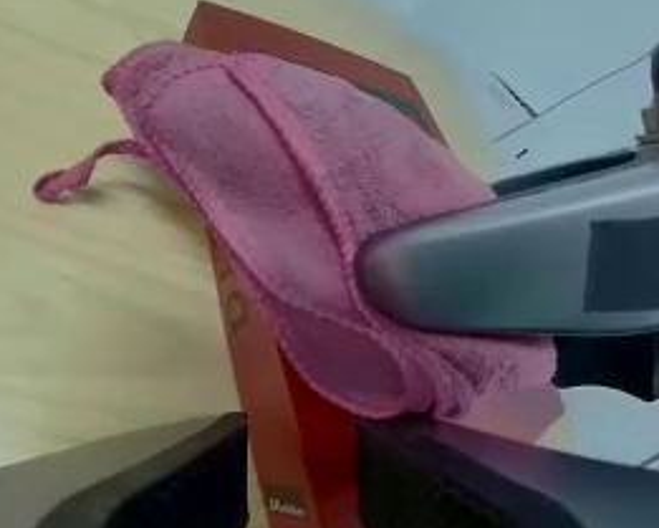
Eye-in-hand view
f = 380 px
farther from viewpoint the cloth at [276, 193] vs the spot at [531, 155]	spot at [531, 155]
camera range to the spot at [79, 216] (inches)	5
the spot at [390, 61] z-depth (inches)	14
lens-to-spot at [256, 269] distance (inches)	4
